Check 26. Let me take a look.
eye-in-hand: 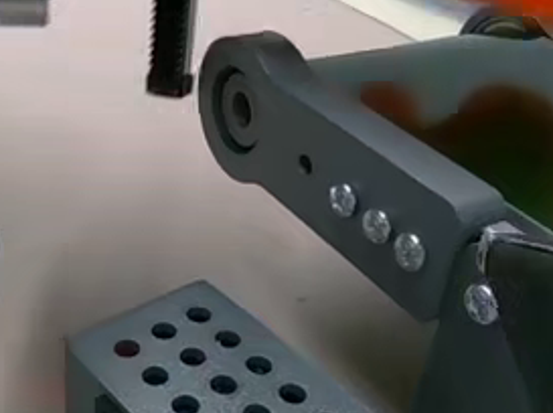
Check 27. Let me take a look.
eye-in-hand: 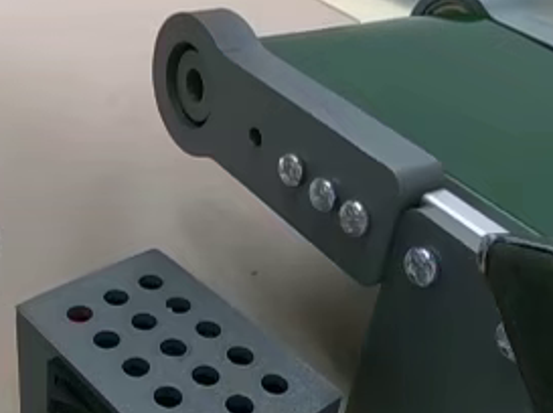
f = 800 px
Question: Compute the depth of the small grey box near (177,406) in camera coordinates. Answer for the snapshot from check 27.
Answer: 151 mm, roughly.

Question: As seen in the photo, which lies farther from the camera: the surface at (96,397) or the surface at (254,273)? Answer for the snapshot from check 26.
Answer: The surface at (254,273) is further.

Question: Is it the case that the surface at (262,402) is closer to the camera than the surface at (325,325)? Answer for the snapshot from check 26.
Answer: Yes.

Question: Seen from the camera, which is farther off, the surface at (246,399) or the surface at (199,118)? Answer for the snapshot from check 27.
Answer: The surface at (199,118).

